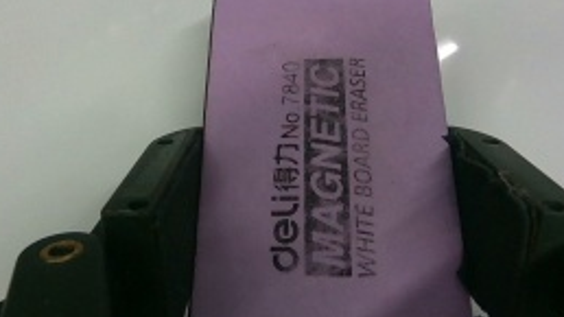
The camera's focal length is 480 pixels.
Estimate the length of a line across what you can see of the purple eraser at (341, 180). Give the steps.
Real size ≈ 4.5 cm
Opposite edges: (204, 180), (451, 180)
Apparent size = 451 - 204 = 247 px
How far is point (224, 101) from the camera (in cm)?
9.3
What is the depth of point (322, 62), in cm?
9.5
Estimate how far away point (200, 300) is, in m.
0.080
